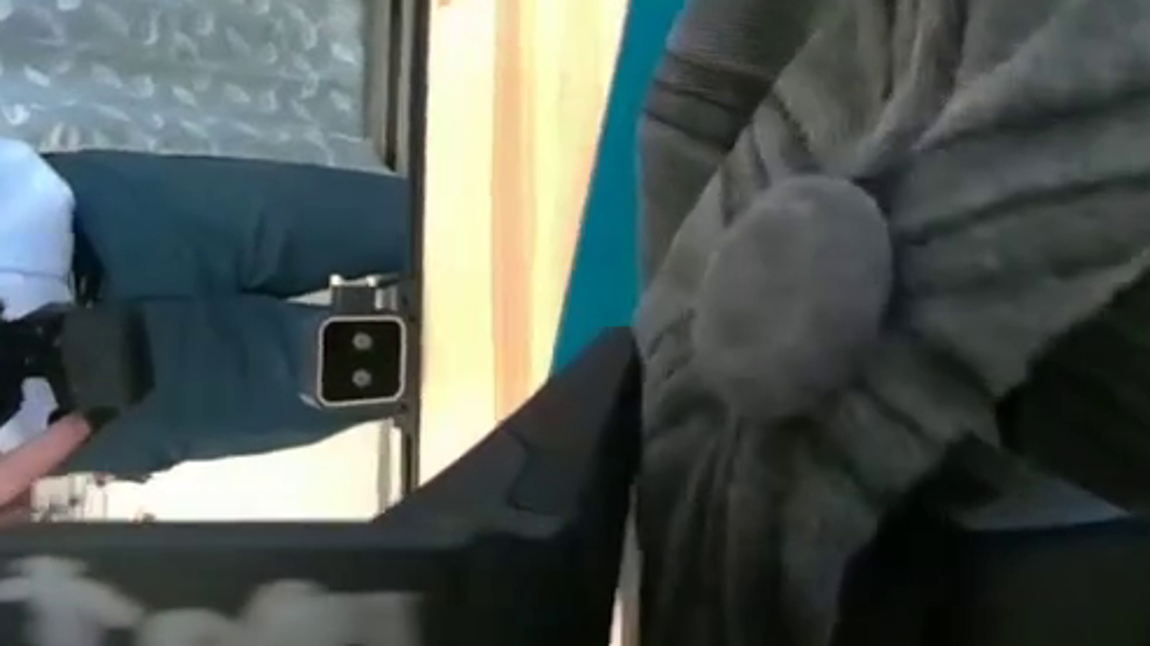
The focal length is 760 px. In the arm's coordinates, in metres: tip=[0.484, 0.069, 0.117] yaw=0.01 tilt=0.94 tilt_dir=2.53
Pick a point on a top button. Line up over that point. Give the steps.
Top button: pixel (798, 311)
Going straight down, the gripper lands at: (1044, 361)
Error right in the picture ~ 0.031 m, after correcting for the viewing angle (in raw pixels, the point is left of the landing spot)
Error up in the picture ~ 0.008 m
Picture right, in the arm's axes = (cos(yaw), sin(yaw)) = (cos(0.01), sin(0.01)) = (1.000, 0.010)
Picture up, in the arm's axes = (-sin(yaw), cos(yaw)) = (-0.010, 1.000)
Move = error right * picture right + error up * picture up = 0.031 * (1.000, 0.010) + 0.008 * (-0.010, 1.000) = (0.031, 0.008) m
Goal = tip + move = (0.484, 0.069) + (0.031, 0.008) = (0.515, 0.077) m
Distance to move = sqrt(0.031**2 + 0.008**2) = 0.032 m
Lined up before moving (within 0.02 m)? 0.032 >= 0.02, so no
